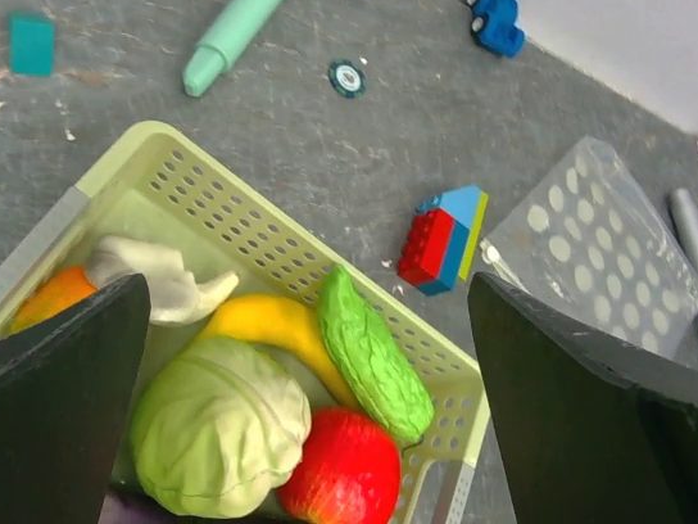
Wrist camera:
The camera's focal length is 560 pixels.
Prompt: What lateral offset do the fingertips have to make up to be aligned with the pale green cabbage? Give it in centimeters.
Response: 4.5 cm left.

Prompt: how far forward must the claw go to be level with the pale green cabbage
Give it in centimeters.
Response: 1.9 cm.

